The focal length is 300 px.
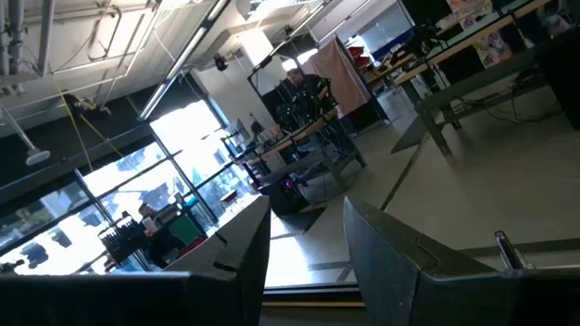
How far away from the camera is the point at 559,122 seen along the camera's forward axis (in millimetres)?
2205

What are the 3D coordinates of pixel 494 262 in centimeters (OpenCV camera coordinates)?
(99.6, 48.6, 147.5)

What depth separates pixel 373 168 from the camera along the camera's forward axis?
12.303 feet

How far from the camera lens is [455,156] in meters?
2.697

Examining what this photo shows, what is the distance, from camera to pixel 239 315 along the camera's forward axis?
0.203 feet

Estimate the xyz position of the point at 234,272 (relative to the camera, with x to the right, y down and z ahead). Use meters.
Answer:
(-0.011, 0.021, 0.059)

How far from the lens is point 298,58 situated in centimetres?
515.8

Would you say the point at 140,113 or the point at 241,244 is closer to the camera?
the point at 241,244

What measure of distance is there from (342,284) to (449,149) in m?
2.870

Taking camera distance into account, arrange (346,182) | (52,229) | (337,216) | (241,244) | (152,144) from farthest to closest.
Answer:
(152,144) > (52,229) > (346,182) > (337,216) > (241,244)

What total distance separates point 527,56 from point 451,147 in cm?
99.7

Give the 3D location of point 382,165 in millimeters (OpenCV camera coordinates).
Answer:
(1102, 26, 3635)

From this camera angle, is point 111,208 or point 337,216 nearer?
point 337,216

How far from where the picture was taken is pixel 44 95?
4.152 meters

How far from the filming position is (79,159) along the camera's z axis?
4736mm

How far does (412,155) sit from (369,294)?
138.81 inches

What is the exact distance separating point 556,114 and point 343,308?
2812 millimetres

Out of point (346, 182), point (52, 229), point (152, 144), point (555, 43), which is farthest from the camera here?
point (152, 144)

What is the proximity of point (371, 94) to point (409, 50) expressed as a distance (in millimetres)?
2387

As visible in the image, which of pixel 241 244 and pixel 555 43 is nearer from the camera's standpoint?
pixel 241 244

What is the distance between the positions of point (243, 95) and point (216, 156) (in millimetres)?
1213

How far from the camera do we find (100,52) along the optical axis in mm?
4095

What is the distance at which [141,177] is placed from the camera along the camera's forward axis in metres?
5.007
